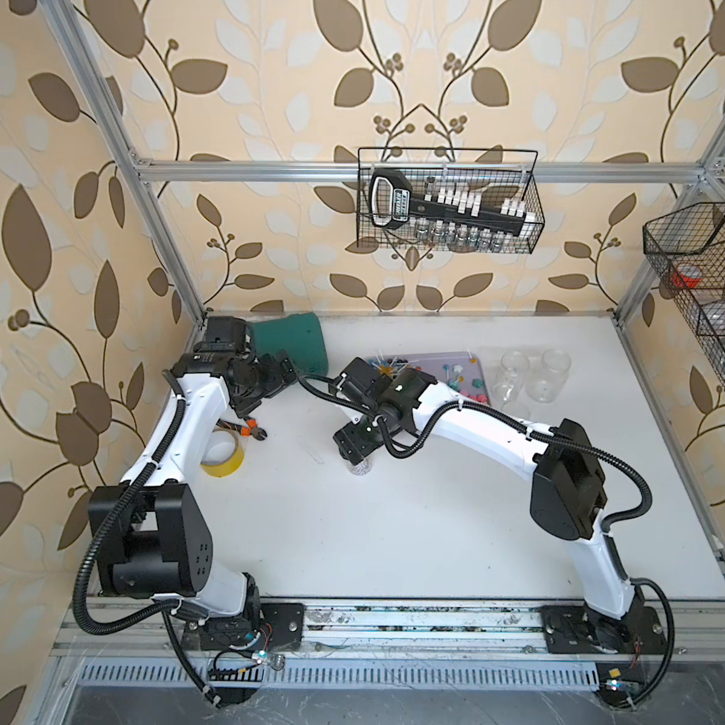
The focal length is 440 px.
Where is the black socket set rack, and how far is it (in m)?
(445, 219), 0.871 m
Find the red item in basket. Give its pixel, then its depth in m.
(689, 278), 0.825 m
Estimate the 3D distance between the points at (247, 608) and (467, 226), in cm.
76.7
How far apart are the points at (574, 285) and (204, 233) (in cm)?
95.2
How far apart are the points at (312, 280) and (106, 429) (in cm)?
58.5
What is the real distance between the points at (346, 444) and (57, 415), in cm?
48.3
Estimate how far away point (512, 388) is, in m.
1.011
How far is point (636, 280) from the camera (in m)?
1.162
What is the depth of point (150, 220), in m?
1.009
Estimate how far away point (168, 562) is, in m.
0.439
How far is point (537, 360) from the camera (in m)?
0.981
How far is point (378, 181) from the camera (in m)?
0.848
